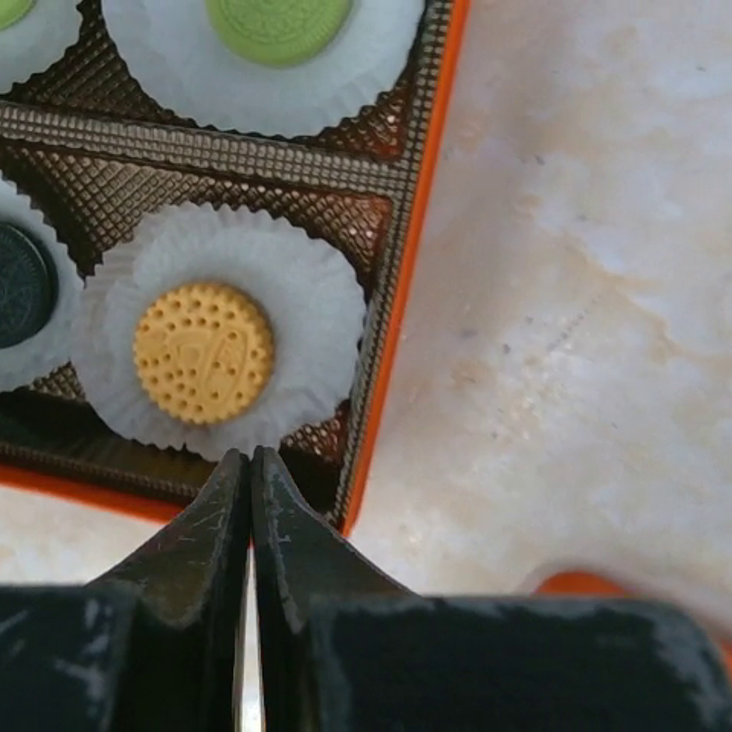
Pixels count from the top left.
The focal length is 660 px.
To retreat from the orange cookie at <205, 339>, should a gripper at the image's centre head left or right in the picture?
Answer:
right
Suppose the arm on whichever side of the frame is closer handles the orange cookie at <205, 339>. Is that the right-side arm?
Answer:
no
